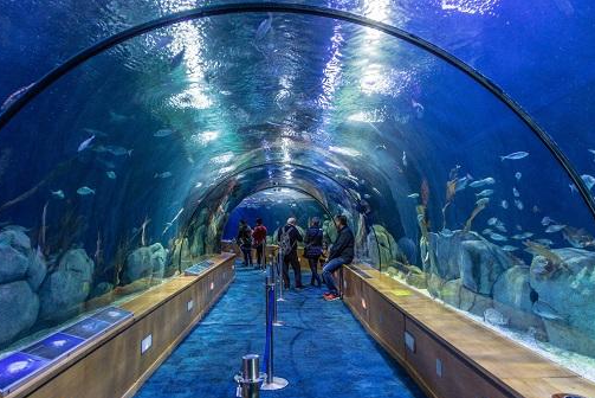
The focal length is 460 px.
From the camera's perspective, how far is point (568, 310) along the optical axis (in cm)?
419

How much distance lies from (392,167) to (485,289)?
3.30 m

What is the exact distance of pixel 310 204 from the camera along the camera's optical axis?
78.4 ft

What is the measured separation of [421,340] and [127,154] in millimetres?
4516

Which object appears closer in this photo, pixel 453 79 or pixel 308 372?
pixel 453 79

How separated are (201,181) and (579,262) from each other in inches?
348

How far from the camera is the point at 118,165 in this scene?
20.4 feet

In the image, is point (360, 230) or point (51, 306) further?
point (360, 230)

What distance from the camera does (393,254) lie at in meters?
10.7

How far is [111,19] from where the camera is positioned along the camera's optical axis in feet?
11.6

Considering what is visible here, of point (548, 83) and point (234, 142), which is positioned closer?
point (548, 83)

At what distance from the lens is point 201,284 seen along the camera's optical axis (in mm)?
9957

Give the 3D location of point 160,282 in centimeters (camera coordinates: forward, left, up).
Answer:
(927, 277, -168)

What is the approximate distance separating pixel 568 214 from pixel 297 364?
13.2 feet

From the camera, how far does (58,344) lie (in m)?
3.84

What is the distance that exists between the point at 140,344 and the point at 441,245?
473cm

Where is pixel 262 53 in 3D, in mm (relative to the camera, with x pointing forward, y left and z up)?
(5004, 387, 1570)

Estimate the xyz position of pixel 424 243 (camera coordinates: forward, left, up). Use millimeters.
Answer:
(8374, -2256, -792)

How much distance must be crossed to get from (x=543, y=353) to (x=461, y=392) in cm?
83

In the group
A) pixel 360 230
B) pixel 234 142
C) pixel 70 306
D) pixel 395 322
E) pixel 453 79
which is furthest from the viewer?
pixel 360 230

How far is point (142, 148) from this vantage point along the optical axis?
6.61m

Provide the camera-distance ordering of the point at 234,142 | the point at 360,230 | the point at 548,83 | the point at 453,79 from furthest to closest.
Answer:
the point at 360,230, the point at 234,142, the point at 453,79, the point at 548,83

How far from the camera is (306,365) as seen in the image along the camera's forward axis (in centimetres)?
644
